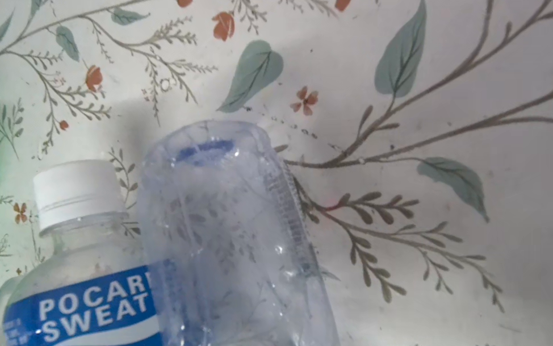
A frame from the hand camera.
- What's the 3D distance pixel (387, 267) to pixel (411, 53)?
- 0.073 m
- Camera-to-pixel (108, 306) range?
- 0.123 m
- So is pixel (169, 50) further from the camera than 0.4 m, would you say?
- no
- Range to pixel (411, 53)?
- 0.139 m
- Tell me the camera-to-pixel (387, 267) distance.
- 0.139 m
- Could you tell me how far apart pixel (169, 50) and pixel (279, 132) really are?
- 0.068 m
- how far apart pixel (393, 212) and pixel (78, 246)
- 0.117 m
